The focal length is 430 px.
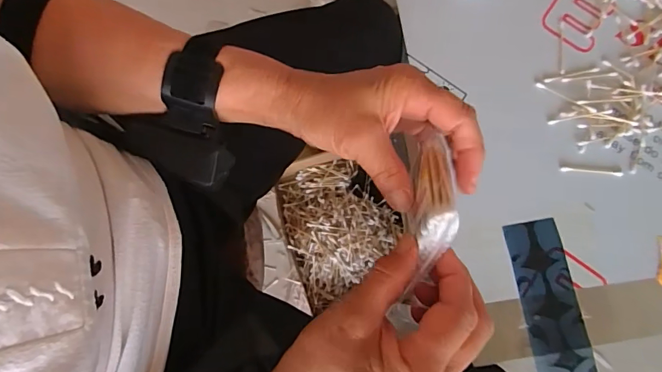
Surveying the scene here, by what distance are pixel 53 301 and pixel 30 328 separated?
0.013 m

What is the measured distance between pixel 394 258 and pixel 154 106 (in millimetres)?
190

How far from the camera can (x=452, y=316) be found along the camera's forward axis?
0.223 meters

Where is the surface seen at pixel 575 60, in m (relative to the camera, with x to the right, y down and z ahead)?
(0.293, -0.150, 0.510)

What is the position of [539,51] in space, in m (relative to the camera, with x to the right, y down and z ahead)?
(0.251, -0.163, 0.511)

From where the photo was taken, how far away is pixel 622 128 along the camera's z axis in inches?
19.28

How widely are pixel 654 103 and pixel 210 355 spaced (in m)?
0.542

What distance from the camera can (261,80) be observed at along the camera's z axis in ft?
0.893

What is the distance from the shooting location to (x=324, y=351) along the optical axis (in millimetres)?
233

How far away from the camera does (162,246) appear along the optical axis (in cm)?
28.7

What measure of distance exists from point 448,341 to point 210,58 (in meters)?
0.218

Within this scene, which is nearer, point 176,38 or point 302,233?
point 176,38

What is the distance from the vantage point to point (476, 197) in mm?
460

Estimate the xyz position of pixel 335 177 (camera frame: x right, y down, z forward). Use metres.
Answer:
(0.009, -0.019, 0.902)

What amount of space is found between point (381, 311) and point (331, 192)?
2.176ft

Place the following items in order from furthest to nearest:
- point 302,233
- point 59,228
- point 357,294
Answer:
1. point 302,233
2. point 357,294
3. point 59,228

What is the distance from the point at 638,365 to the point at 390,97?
92.9 cm

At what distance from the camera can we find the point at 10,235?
167mm

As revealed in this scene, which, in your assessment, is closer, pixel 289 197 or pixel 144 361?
pixel 144 361

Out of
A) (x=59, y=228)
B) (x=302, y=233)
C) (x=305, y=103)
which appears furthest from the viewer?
(x=302, y=233)

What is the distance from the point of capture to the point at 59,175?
0.628 feet

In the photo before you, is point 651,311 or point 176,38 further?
point 651,311

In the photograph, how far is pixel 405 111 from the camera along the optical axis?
10.42 inches
